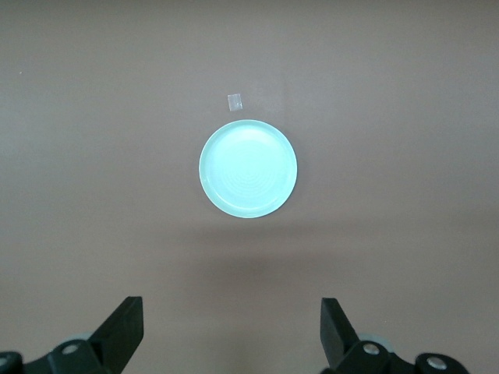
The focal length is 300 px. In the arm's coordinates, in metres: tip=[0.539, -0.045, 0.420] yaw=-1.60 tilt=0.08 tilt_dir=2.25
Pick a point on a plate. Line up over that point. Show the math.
Plate: pixel (248, 169)
Going straight down, the gripper lands at: (259, 192)
Gap right in the image ≈ -0.021 m
Gap up in the image ≈ 0.044 m
Image right, in the arm's axes = (cos(yaw), sin(yaw)) = (cos(-1.60), sin(-1.60)) = (-0.029, -1.000)
Image up, in the arm's axes = (-sin(yaw), cos(yaw)) = (1.000, -0.029)
Move = gap right * image right + gap up * image up = -0.021 * (-0.029, -1.000) + 0.044 * (1.000, -0.029) = (0.045, 0.020) m
Target = tip + move = (0.539, -0.045) + (0.045, 0.020) = (0.584, -0.025) m
Length of the move = sqrt(0.045^2 + 0.020^2) = 0.049 m
Already lined up (within 0.02 m)? 0.049 >= 0.02, so no
